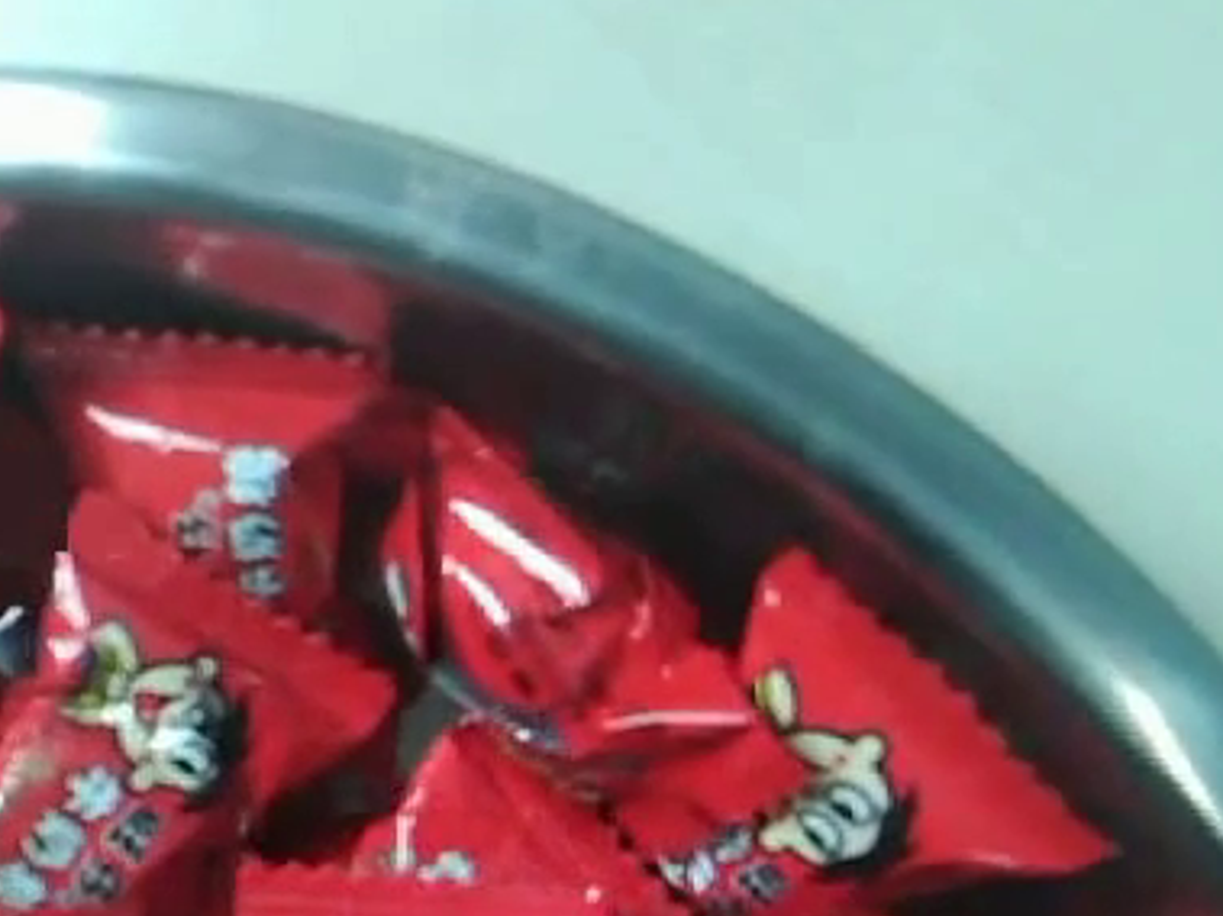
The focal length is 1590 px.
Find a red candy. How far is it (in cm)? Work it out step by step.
Pixel: (217, 437)
Edge pixels: (60, 427), (340, 491)
Span in the image = sqrt((340 - 60)^2 + (491 - 427)^2) = 287 px
Actual span: about 2.3 cm
Distance = focal length * actual span / span in the image = 1590 * 2.3 / 287 = 12.7 cm
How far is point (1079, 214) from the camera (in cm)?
13.5
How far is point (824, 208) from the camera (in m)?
0.14
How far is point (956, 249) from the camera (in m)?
0.14
